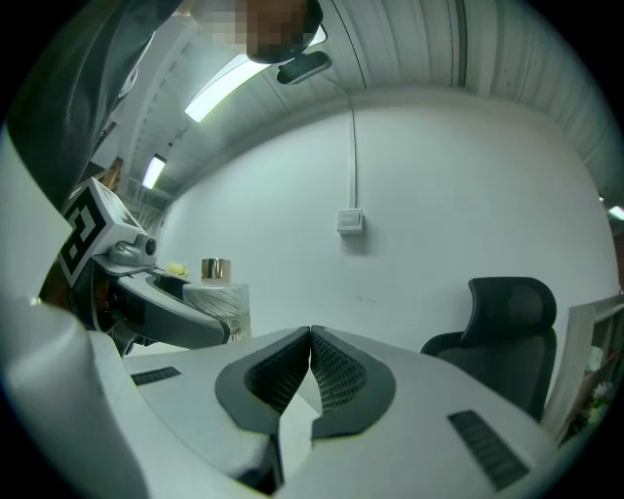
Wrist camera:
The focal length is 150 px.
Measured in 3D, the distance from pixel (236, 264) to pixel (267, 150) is 76.9 centimetres.
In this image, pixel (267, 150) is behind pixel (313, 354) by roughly 77.7 centimetres.
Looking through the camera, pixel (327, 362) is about 8.0 centimetres away.
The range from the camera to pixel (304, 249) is 55.8 centimetres.
